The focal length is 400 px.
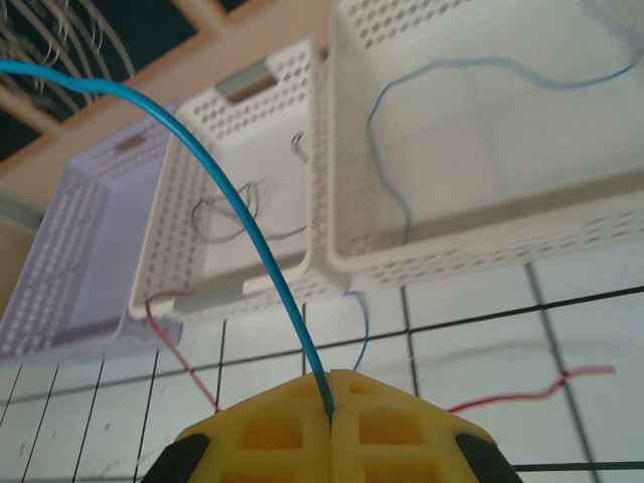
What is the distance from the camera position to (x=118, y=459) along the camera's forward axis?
1.376ft

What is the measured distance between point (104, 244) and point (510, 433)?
0.606 meters

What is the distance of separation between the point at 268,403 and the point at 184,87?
0.614 metres

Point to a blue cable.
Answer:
[242,216]

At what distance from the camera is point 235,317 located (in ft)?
1.377

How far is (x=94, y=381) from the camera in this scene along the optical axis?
19.44 inches

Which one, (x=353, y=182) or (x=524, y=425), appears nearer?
(x=524, y=425)

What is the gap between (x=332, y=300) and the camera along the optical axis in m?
0.374

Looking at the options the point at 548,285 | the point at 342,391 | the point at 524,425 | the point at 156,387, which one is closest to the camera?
the point at 342,391

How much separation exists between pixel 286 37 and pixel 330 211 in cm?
34.1

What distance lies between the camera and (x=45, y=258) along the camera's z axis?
57.1cm

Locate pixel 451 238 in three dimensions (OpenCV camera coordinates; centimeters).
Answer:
(8.3, -0.4, 25.5)

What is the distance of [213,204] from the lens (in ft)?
1.702

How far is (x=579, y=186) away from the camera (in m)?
0.305

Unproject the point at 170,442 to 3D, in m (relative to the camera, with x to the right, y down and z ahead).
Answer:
(-0.151, 0.197, 0.395)

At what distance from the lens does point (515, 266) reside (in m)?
0.306

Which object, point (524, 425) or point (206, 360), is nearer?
point (524, 425)

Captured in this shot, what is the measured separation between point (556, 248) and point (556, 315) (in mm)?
47
